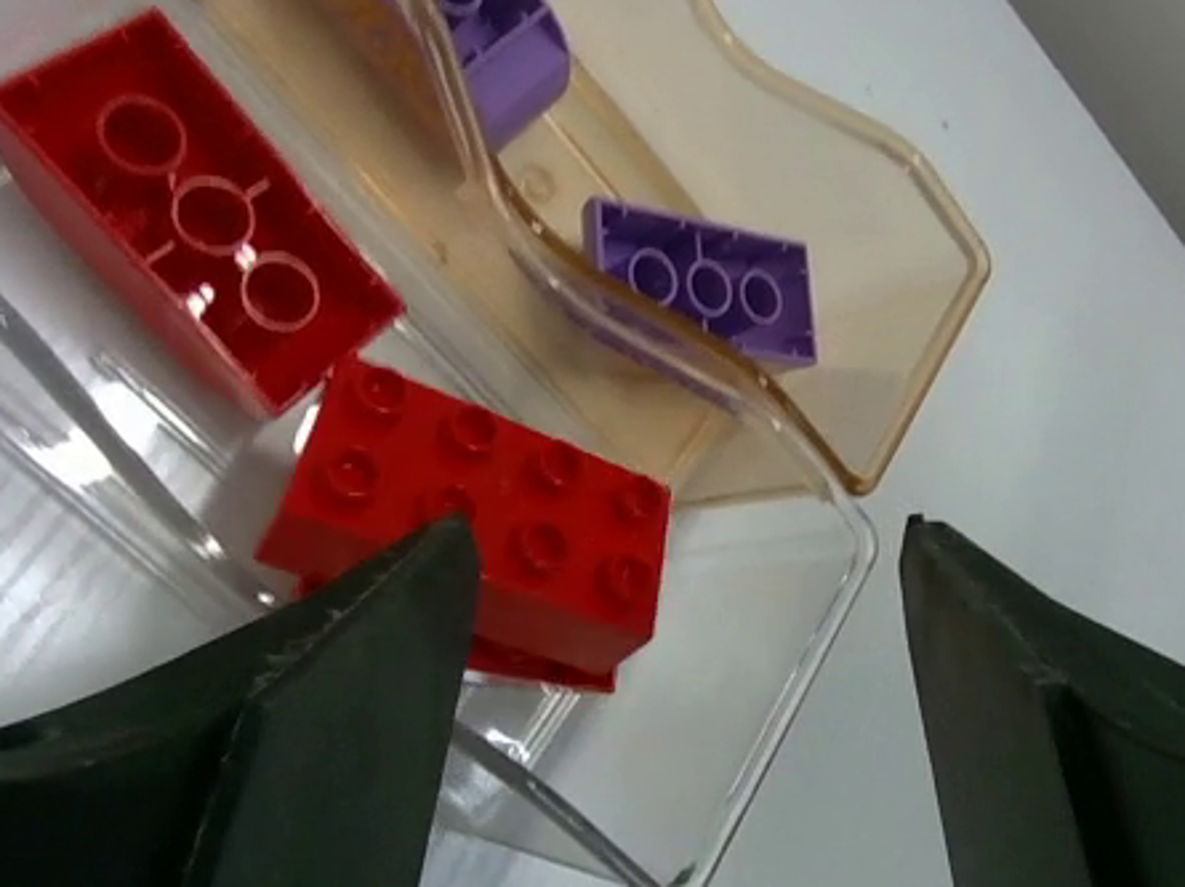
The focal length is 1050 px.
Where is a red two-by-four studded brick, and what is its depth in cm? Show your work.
Position in the image: (571, 528)
Endpoints: (303, 457), (656, 593)
Size in pixels = √((656 − 303)² + (593 − 457)²) = 378 px
Actual size ≈ 6.1 cm
Distance from the camera = focal length × actual size / size in pixels = 1050 × 6.1 / 378 = 16.9 cm
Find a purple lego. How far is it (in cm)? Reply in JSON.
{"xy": [512, 43], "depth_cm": 22.1}
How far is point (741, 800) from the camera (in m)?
0.169
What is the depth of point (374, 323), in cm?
18.5
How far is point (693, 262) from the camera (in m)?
0.240
